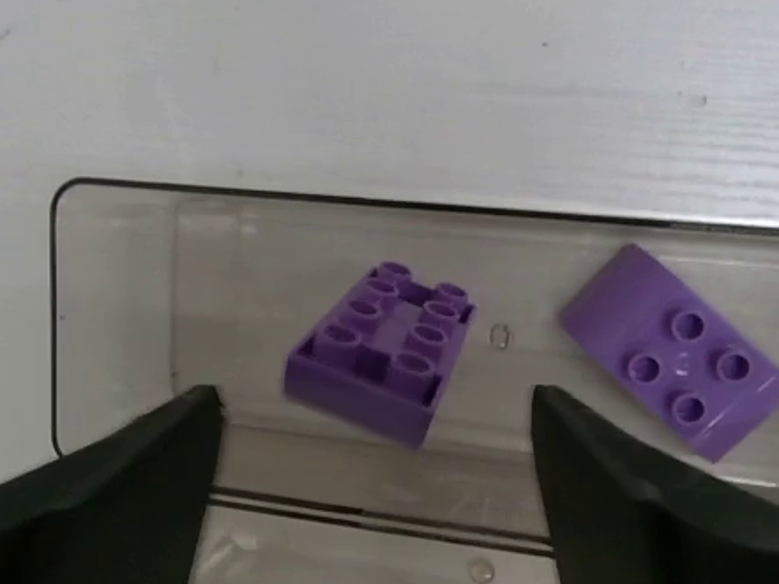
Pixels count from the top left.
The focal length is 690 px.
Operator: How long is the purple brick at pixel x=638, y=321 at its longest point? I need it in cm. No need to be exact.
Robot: About 6 centimetres, I think.
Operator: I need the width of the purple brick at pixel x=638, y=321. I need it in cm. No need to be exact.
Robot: About 3 centimetres.
